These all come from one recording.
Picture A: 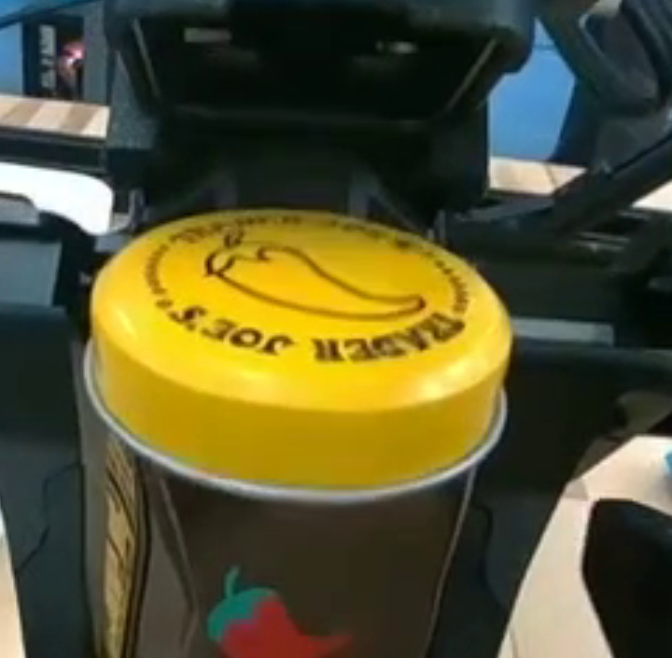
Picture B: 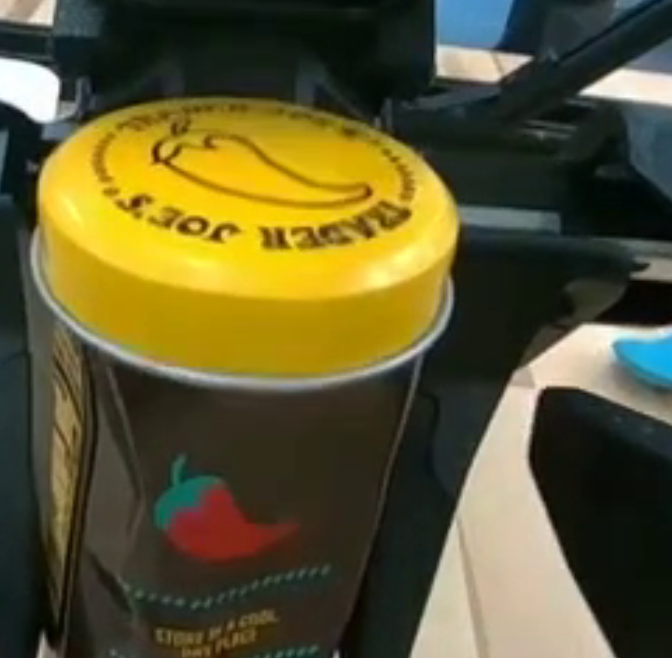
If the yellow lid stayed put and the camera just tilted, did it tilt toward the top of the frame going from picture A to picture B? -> No
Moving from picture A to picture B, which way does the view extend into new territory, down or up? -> Down
